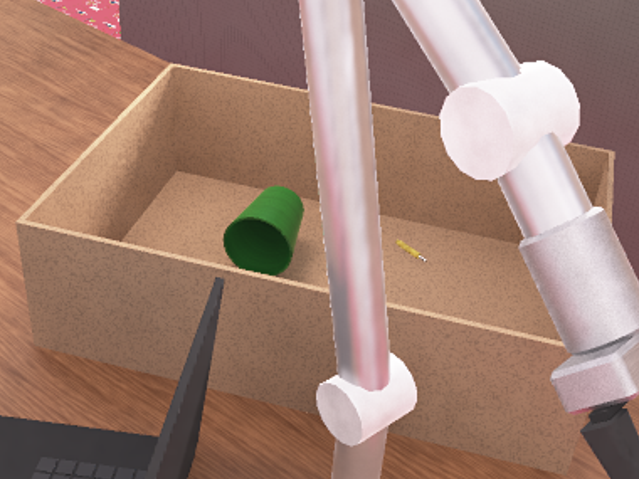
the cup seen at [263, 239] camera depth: 1.23 m
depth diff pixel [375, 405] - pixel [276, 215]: -0.40 m
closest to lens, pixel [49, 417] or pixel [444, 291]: Pixel [49, 417]
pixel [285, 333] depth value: 0.95 m
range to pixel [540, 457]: 0.96 m
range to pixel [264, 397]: 1.02 m
